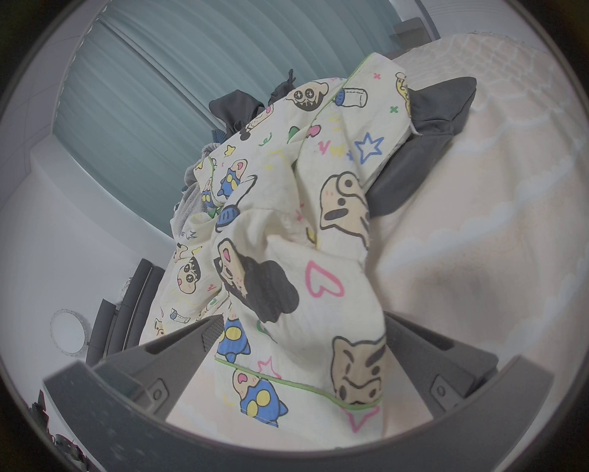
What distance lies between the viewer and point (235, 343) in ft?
0.420

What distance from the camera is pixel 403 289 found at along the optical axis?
8.2 centimetres

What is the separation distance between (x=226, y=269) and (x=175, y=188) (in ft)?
6.139

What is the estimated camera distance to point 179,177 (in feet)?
4.329

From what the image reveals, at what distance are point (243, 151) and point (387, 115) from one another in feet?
0.521

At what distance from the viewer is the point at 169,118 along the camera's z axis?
2.959ft

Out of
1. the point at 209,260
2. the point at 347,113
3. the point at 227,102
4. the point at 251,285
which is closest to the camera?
the point at 251,285

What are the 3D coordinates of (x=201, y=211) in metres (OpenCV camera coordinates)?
(-0.162, -0.042, 0.252)

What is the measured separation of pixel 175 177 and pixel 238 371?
1.800 m

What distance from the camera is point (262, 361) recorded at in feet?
0.354

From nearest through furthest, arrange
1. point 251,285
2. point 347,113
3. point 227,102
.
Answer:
point 251,285, point 347,113, point 227,102

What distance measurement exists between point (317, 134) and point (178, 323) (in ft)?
0.916

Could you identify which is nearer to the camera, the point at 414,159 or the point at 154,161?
the point at 414,159

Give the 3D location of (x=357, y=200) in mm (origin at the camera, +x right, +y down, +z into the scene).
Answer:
(34, -19, 81)

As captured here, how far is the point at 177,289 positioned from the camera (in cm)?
17.1

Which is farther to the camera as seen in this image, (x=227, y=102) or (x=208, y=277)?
(x=227, y=102)

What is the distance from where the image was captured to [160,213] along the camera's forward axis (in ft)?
5.186

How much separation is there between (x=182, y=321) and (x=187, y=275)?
0.077 metres

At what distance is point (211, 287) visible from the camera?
17.6 cm

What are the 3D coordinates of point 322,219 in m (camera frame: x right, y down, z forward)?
(0.016, -0.009, 0.086)

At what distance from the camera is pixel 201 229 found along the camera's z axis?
187 mm

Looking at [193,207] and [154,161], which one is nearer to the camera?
[193,207]

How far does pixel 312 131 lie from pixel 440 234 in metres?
0.116
